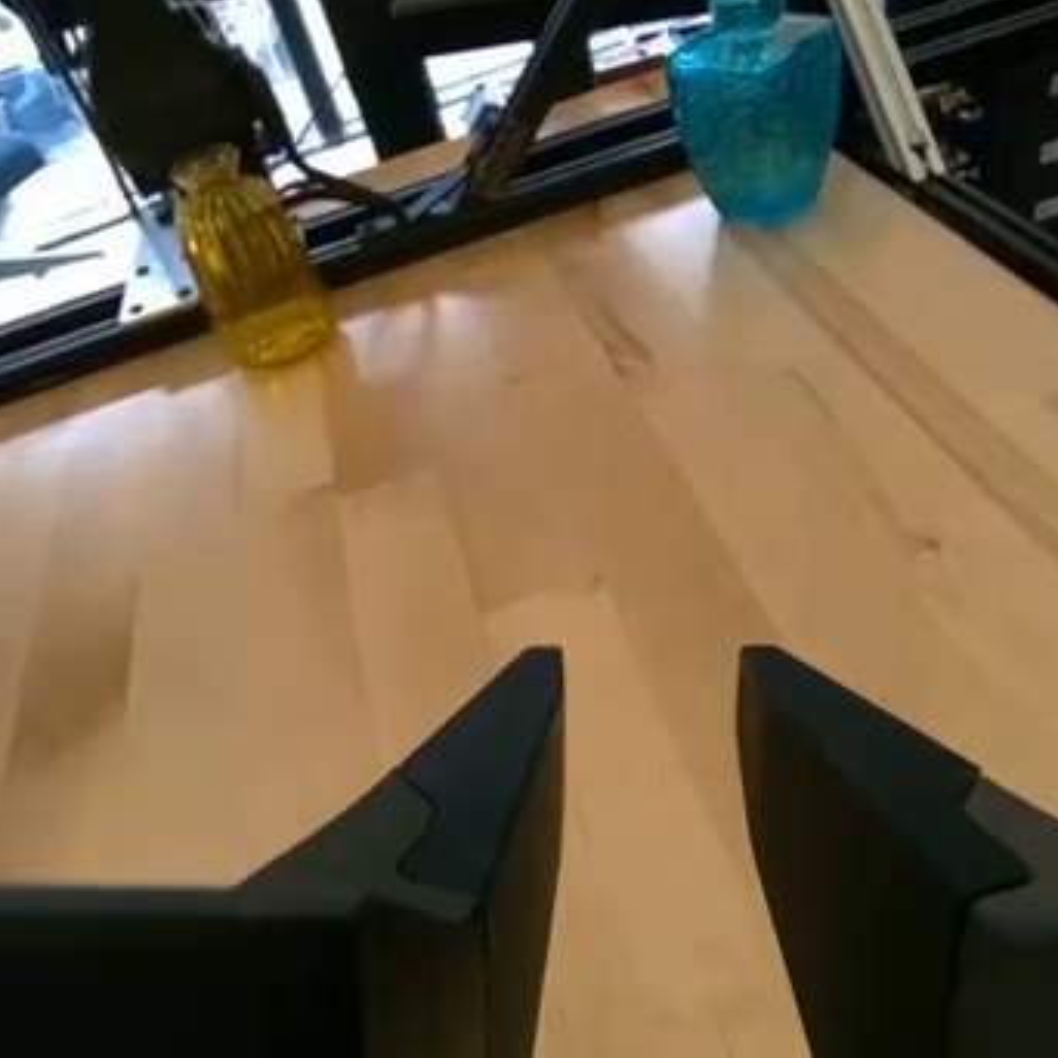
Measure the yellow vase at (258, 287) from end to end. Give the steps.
Real size ~ 11.1 cm
Edge pixels: (201, 156), (291, 360)
Apparent size = sqrt((291 - 201)**2 + (360 - 156)**2) = 223 px
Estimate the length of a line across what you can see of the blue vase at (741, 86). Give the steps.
Real size ~ 8.5 cm
Edge pixels: (672, 86), (839, 86)
Apparent size = 839 - 672 = 167 px
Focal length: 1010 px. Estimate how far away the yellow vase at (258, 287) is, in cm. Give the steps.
Depth = focal length * real size / apparent size = 1010 * 11.1 / 223 = 50.3 cm
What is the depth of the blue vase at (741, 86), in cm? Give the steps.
Depth = focal length * real size / apparent size = 1010 * 8.5 / 167 = 51.4 cm
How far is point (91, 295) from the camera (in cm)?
61.9
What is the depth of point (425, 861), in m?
0.06
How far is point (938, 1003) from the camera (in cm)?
6.2
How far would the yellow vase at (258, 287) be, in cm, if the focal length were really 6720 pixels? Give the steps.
Depth = focal length * real size / apparent size = 6720 * 11.1 / 223 = 334.5 cm
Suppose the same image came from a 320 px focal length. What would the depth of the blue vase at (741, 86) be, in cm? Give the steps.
Depth = focal length * real size / apparent size = 320 * 8.5 / 167 = 16.3 cm
